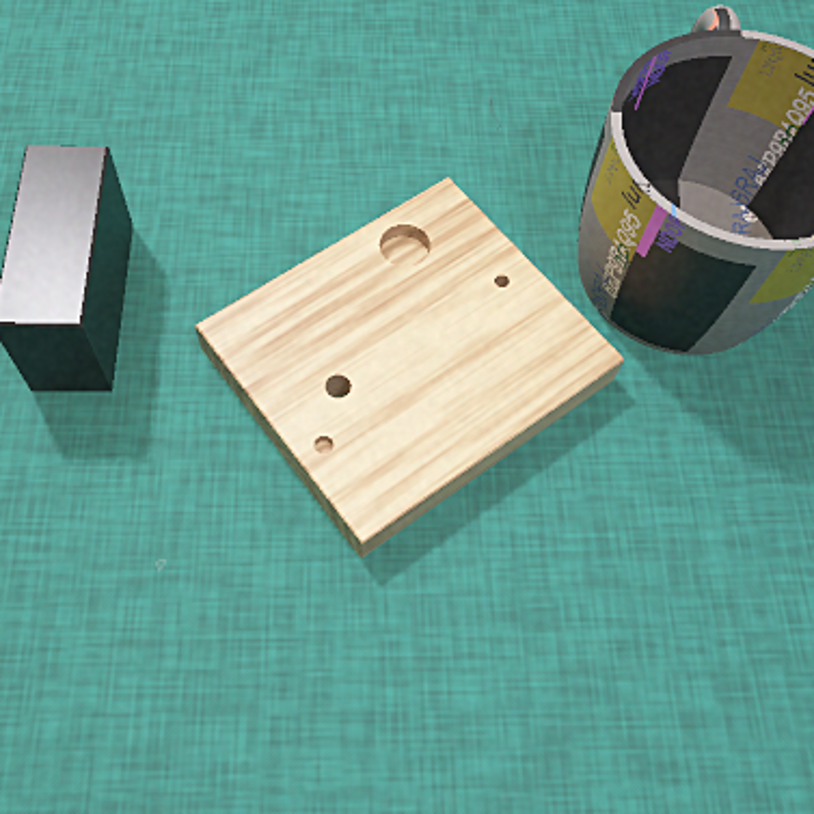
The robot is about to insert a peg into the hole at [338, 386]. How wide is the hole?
0.3 inches

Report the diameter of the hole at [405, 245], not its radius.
0.6 inches

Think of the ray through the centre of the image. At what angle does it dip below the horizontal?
63 deg

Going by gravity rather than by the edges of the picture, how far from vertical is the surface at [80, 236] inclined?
89 deg

